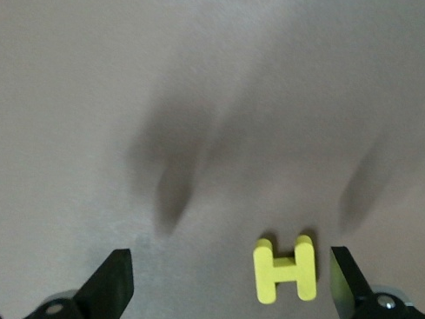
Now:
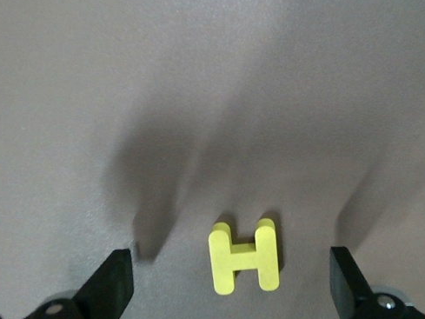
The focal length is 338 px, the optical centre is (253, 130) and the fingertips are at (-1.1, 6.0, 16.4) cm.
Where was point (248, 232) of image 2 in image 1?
[287, 247]
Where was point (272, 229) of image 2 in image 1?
[310, 245]
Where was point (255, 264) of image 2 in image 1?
[295, 277]
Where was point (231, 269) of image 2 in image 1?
[273, 281]
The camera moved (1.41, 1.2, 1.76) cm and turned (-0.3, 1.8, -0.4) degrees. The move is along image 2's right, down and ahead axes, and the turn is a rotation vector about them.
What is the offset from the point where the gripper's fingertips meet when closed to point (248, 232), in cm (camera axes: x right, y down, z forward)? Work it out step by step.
In image 1: (287, 247)
Lens distortion: small
Without the rotation = (287, 247) rotated by (0.3, -1.8, 0.4) degrees = (275, 245)
Parallax in x = 275 - 248 = 27 px
Pixels from centre = 275 - 253 = 22 px
Depth = (focal length * move right - pixels from centre * move ahead) / parallax = (338 * 1.41 - 22 * 1.76) / 27 = (476.58 - 38.72) / 27 = 437.86 / 27 = 16.2 cm
Right of the camera = (x - centre x) * depth / focal length = (248 - 253) * 16.2 / 338 = -0.2 cm
Down from the camera = (y - centre y) * depth / focal length = (232 - 130) * 16.2 / 338 = 4.9 cm
Offset = (right, down, depth) - fingertips = (-0.2, 4.9, 16.2) - (-1.1, 6.0, 16.4) = (0.9, -1.1, -0.2) cm
Between the fingers? maybe
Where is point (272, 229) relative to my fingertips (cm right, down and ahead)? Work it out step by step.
In image 1: (310, 245)
Lens distortion: small
Without the rotation = (310, 245) rotated by (0.3, -1.8, 0.4) degrees = (298, 243)
Parallax in x = 298 - 272 = 26 px
Pixels from centre = 298 - 253 = 45 px
Depth = (focal length * move right - pixels from centre * move ahead) / parallax = (338 * 1.41 - 45 * 1.76) / 26 = (476.58 - 79.2) / 26 = 397.38 / 26 = 15.3 cm
Right of the camera = (x - centre x) * depth / focal length = (272 - 253) * 15.3 / 338 = 0.9 cm
Down from the camera = (y - centre y) * depth / focal length = (229 - 130) * 15.3 / 338 = 4.5 cm
Offset = (right, down, depth) - fingertips = (0.9, 4.5, 15.3) - (-1.1, 6.0, 16.4) = (2.0, -1.5, -1.1) cm
Between the fingers? maybe
